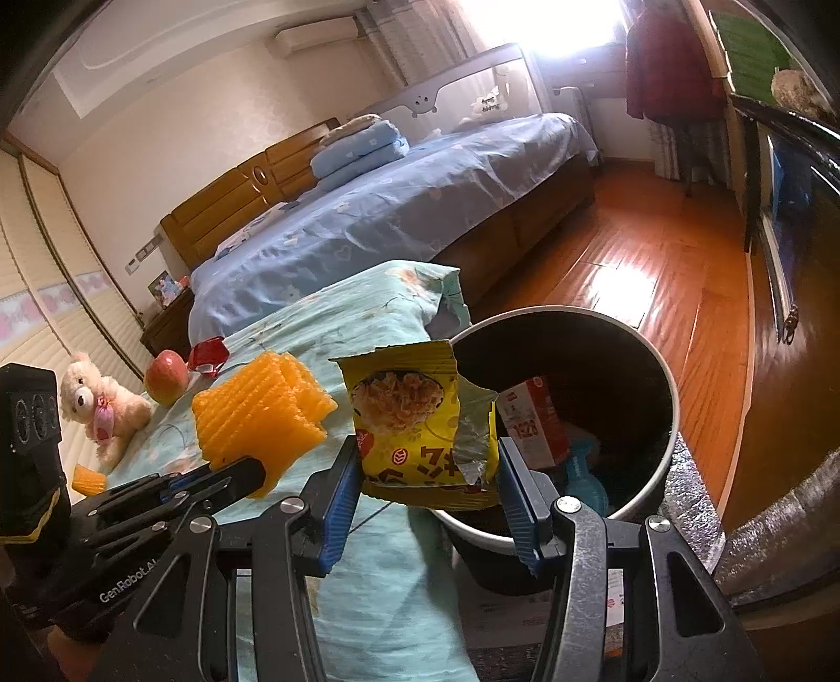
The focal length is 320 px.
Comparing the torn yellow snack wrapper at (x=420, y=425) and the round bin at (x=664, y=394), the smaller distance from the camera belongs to the torn yellow snack wrapper.
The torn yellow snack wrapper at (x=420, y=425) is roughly 4.6 cm across.
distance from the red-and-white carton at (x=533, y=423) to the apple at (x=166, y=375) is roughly 52.7 cm
